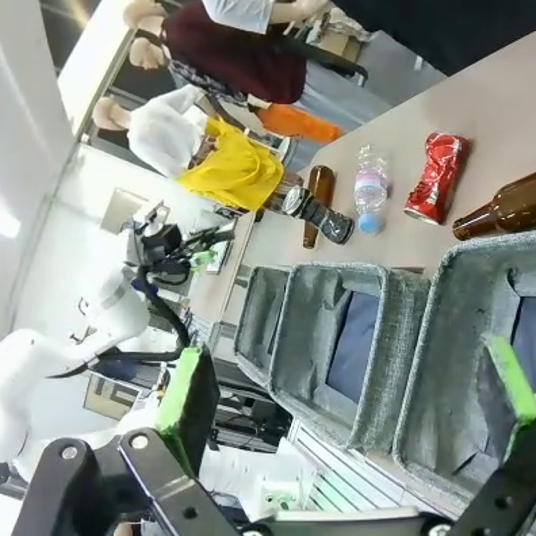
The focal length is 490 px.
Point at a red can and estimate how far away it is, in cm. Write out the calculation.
Position in the image: (447, 150)
Edges: (423, 219), (451, 134)
Span in the image = √((451 - 423)² + (219 - 134)²) = 89 px
Actual span ≈ 12.1 cm
Depth = focal length · actual span / span in the image = 490 · 12.1 / 89 = 66.6 cm
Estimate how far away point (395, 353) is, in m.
0.526
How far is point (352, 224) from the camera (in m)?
0.916
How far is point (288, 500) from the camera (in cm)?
94.5
